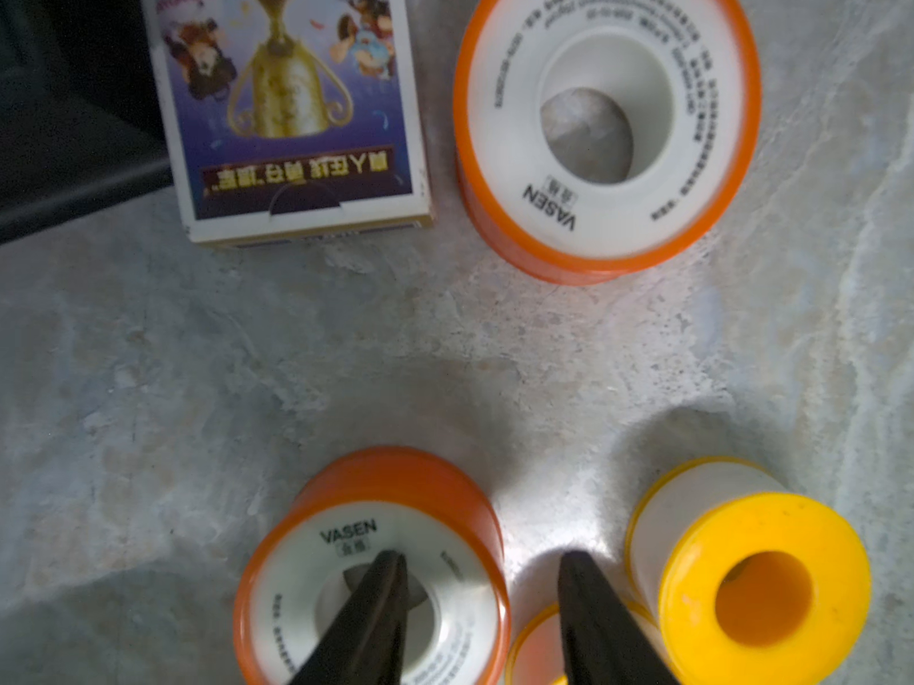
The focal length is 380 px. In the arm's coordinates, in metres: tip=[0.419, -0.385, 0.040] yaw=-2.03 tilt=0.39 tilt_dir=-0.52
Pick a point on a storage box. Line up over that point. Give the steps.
Storage box: pixel (286, 79)
Going straight down, the gripper lands at: (484, 564)
Gap right in the image ≈ -0.048 m
Gap up in the image ≈ 0.112 m
Image right, in the arm's axes = (cos(yaw), sin(yaw)) = (cos(-2.03), sin(-2.03)) = (-0.443, -0.896)
Image up, in the arm's axes = (-sin(yaw), cos(yaw)) = (0.896, -0.443)
Move = gap right × image right + gap up × image up = -0.048 × (-0.443, -0.896) + 0.112 × (0.896, -0.443) = (0.122, -0.007) m
Target = tip + move = (0.419, -0.385) + (0.122, -0.007) = (0.541, -0.392) m
Distance to move = √(0.122² + (-0.007)²) = 0.122 m
Already lined up (within 0.02 m)? 0.122 ≥ 0.02, so no
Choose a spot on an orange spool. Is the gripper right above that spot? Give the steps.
Orange spool: pixel (682, 51)
Going straight down, the gripper lands at: (484, 564)
Gap right in the image ≈ 0.046 m
Gap up in the image ≈ 0.114 m
Image right, in the arm's axes = (cos(yaw), sin(yaw)) = (cos(-2.03), sin(-2.03)) = (-0.443, -0.896)
Image up, in the arm's axes = (-sin(yaw), cos(yaw)) = (0.896, -0.443)
Move = gap right × image right + gap up × image up = 0.046 × (-0.443, -0.896) + 0.114 × (0.896, -0.443) = (0.082, -0.092) m
Target = tip + move = (0.419, -0.385) + (0.082, -0.092) = (0.501, -0.477) m
Distance to move = √(0.082² + (-0.092)²) = 0.123 m
Lined up (within 0.02 m)? 0.123 ≥ 0.02, so no
